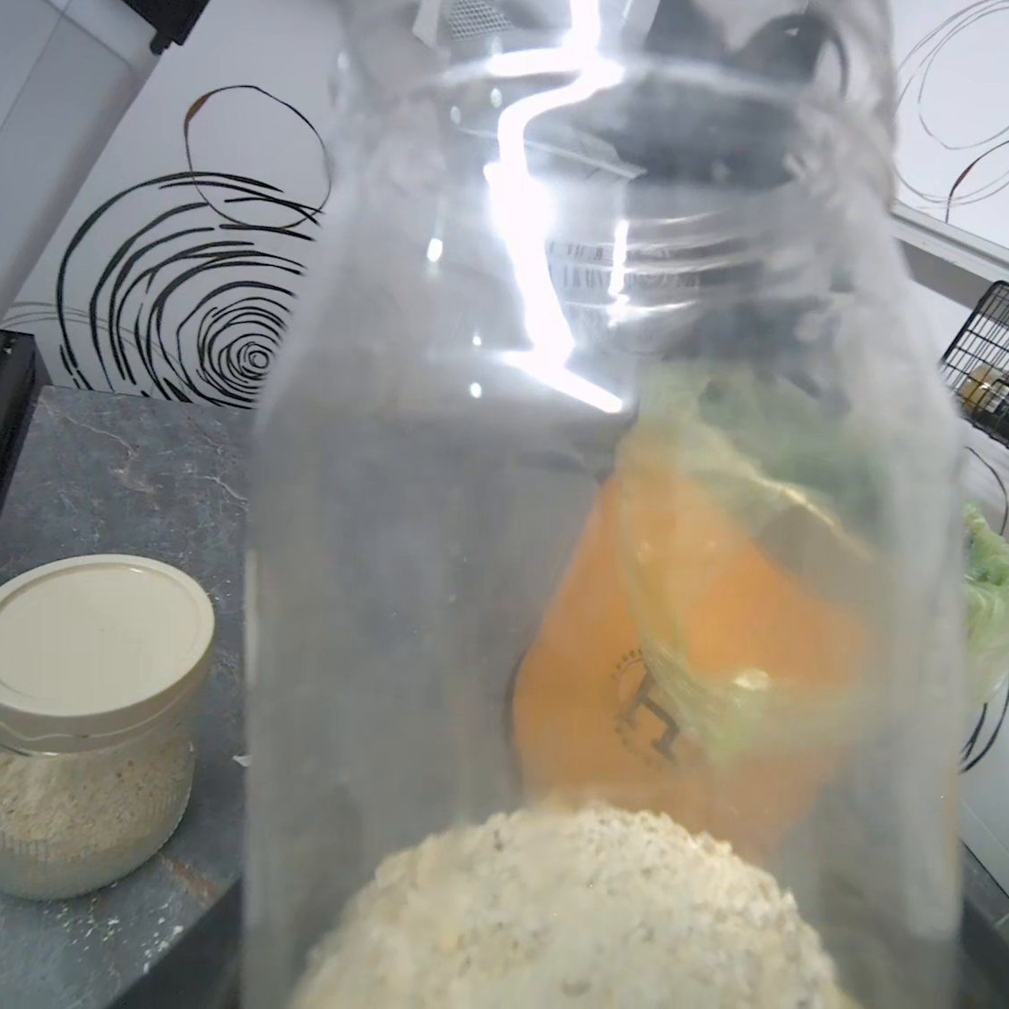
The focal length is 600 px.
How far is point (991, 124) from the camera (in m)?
0.601
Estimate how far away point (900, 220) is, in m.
0.642
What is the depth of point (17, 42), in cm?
20.5
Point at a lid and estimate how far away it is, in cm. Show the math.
Pixel: (87, 636)
Edge pixels: (75, 557), (99, 747)
Span in pixels = sqrt((99 - 75)^2 + (747 - 557)^2) = 192 px
Actual span: about 7.9 cm
Distance = focal length * actual span / span in pixels = 600 * 7.9 / 192 = 24.7 cm
